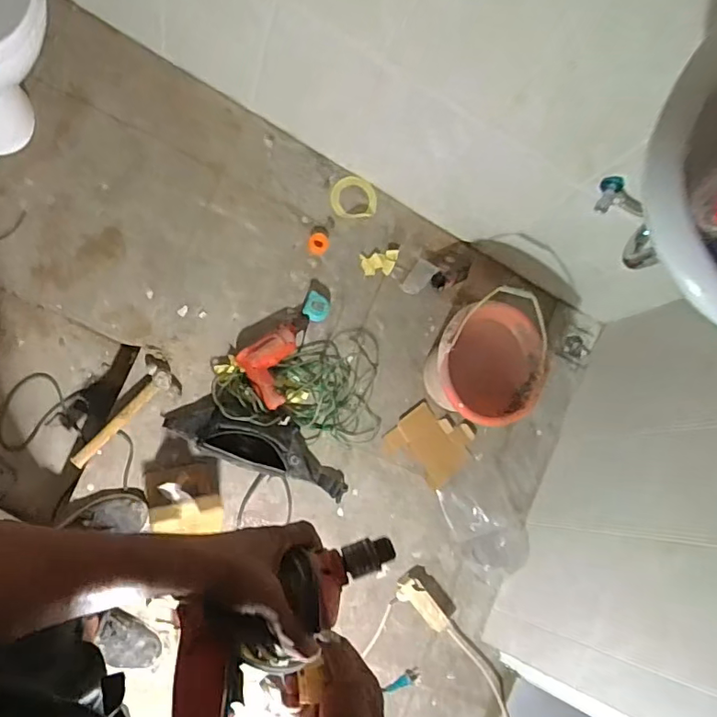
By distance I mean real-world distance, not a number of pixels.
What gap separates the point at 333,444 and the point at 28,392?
78.7 centimetres

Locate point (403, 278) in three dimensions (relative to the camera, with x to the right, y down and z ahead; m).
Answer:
(0.110, -0.206, 1.620)

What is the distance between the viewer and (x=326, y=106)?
1.456 meters

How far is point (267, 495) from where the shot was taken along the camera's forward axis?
1.363 meters

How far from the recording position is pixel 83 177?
4.394 feet

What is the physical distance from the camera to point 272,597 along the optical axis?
1.384 ft

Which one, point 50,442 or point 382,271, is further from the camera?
point 382,271

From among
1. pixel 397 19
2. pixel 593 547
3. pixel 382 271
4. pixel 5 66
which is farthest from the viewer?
pixel 382 271

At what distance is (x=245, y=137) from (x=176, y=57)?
0.248 meters

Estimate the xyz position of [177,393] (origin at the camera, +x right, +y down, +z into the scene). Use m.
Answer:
(-0.450, 0.088, 1.330)

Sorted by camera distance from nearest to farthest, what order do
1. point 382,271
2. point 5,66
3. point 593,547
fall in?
point 5,66 < point 593,547 < point 382,271

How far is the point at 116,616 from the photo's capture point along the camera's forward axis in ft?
3.689

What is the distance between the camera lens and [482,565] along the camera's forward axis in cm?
153.2

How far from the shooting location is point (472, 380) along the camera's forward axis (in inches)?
60.22

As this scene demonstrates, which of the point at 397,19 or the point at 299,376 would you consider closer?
the point at 397,19

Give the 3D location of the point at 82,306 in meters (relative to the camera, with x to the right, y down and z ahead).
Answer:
(-0.668, -0.127, 1.281)

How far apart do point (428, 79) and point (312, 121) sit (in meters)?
0.352

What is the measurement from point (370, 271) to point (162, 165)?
0.595 m

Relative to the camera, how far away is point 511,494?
1.628 m

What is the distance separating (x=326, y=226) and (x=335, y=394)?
455 millimetres

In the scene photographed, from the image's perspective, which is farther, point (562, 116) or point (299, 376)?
point (299, 376)

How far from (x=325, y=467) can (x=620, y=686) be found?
0.766 metres

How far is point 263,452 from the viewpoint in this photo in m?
1.265
